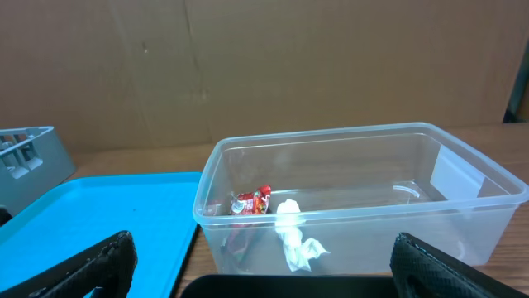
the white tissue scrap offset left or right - 39 mm right
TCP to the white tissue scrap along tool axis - 138 mm
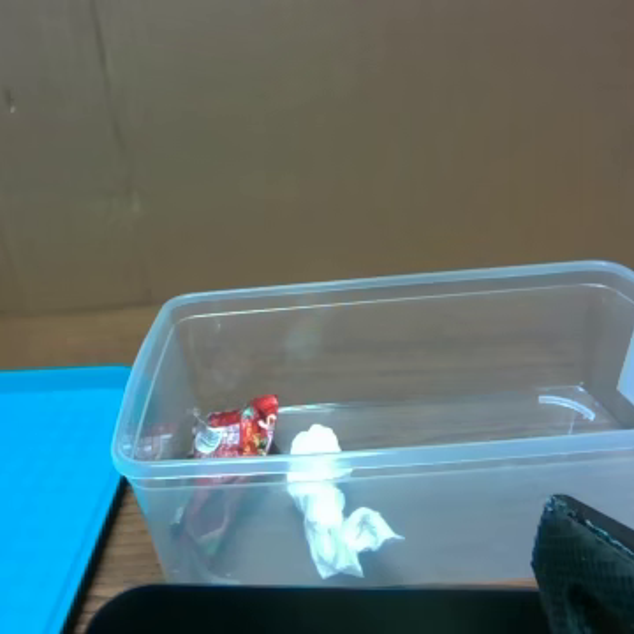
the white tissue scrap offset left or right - 39 mm right
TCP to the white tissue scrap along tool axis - 138 mm
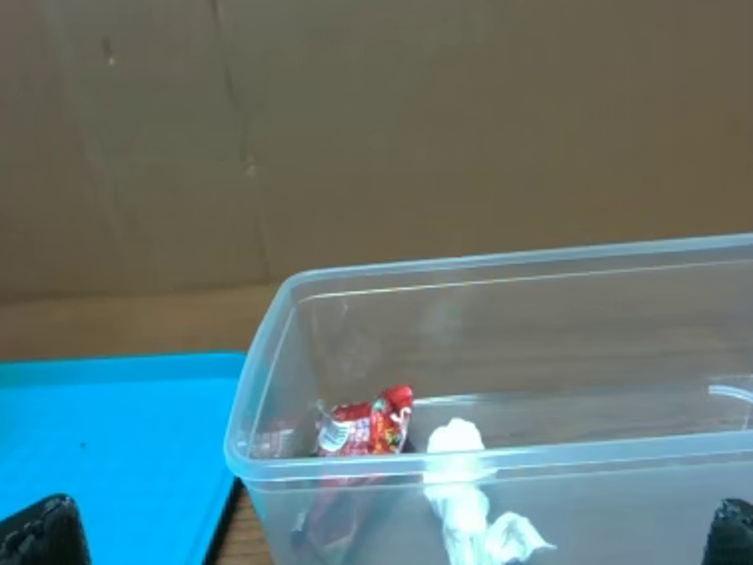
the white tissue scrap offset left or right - 39 mm right
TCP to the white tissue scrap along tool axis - 138 mm
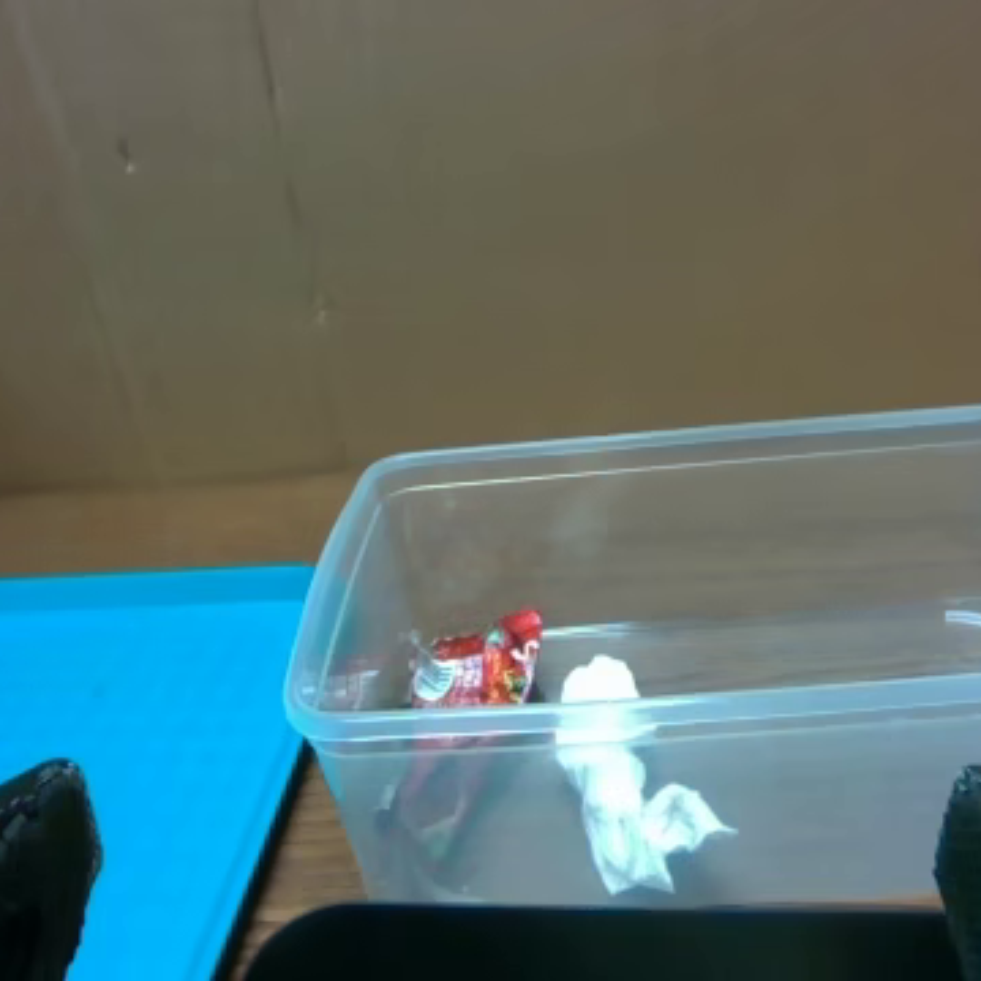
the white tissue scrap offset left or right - 47 mm right
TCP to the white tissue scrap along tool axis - 137 mm
